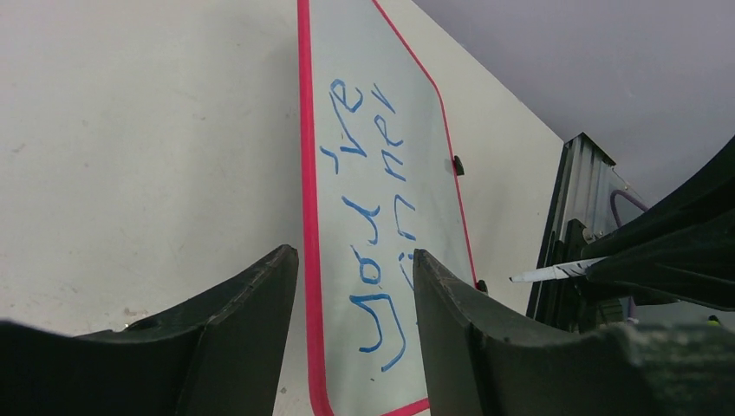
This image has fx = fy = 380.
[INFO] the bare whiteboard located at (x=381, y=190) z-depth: 0.260 m
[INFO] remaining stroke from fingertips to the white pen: 0.049 m
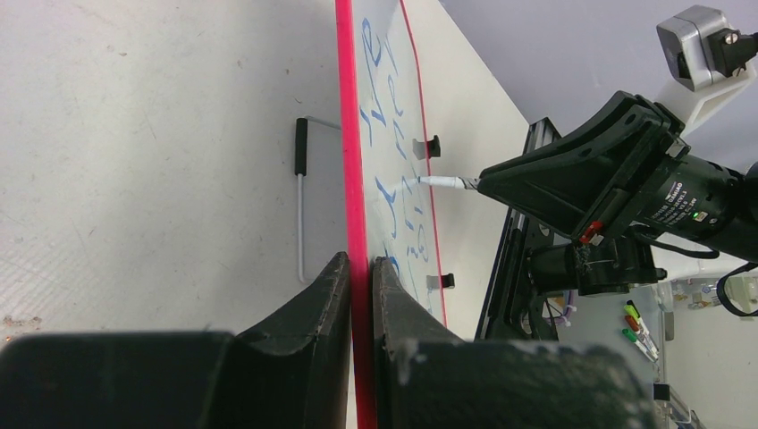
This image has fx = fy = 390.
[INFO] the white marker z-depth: 0.308 m
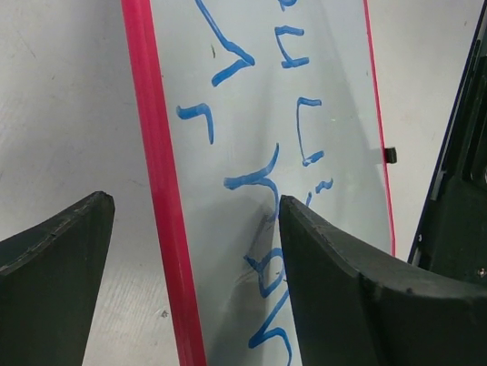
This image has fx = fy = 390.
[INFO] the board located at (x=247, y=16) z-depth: 0.149 m
